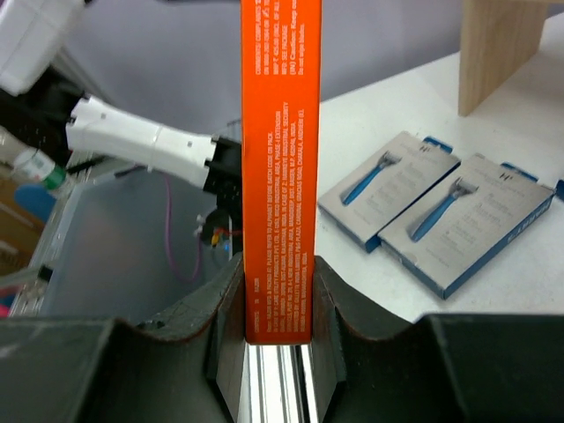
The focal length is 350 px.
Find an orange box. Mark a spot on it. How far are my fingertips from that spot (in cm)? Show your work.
Where the fingertips would meet: pixel (273, 254), depth ≈ 14.9 cm
Orange box: pixel (280, 30), depth ≈ 10.3 cm
Forward = object depth - fingertip depth = 10.3 - 14.9 = -4.6 cm
Right of the fingertips ≈ 0.3 cm
Down from the fingertips ≈ -7.2 cm
Total distance = √(forward² + right² + down²) = √((-4.6)² + 0.3² + (-7.2)²) = 8.5 cm
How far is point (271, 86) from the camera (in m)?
0.106
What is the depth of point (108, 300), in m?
0.620
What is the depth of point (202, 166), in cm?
49.2
